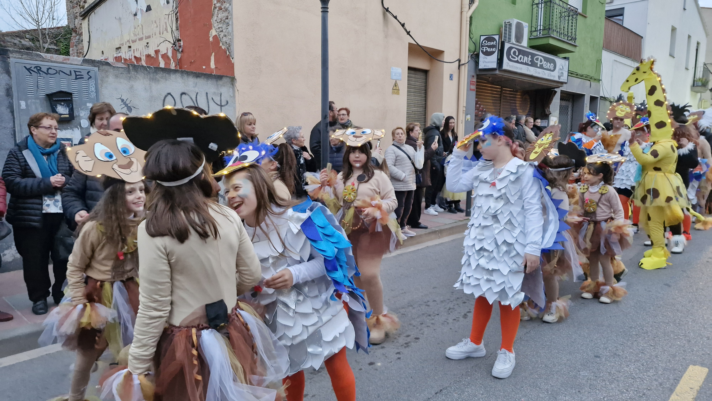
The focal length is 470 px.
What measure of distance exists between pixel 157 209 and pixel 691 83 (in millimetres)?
34839

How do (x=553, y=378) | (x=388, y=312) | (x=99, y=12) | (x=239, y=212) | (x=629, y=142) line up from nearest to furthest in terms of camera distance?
(x=239, y=212)
(x=553, y=378)
(x=388, y=312)
(x=629, y=142)
(x=99, y=12)

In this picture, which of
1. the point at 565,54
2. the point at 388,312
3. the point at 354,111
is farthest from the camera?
the point at 565,54

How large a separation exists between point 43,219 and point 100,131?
2.24 metres

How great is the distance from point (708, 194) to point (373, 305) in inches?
334

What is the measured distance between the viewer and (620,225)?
185 inches

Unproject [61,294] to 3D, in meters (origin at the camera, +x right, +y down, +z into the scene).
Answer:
(-2.84, 0.91, 4.51)

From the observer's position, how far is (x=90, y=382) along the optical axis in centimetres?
305

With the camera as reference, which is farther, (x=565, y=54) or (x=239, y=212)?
(x=565, y=54)

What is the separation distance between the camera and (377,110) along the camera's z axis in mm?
10102

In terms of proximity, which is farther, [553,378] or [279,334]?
[553,378]

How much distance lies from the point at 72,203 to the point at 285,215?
2.12 metres

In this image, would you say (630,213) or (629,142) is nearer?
(629,142)

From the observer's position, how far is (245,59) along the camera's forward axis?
757 cm

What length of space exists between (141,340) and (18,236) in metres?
3.42

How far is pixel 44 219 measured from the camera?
14.2 feet

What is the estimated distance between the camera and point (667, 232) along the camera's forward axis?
279 inches

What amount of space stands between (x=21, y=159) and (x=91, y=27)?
10.0m

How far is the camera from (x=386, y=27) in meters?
10.0

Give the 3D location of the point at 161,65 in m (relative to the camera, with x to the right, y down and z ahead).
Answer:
(-3.86, -2.68, 9.30)

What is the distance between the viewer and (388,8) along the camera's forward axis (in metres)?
9.95

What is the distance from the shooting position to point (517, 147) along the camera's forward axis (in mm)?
3332

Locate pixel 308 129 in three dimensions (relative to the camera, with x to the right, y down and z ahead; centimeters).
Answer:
(-89, -133, 881)
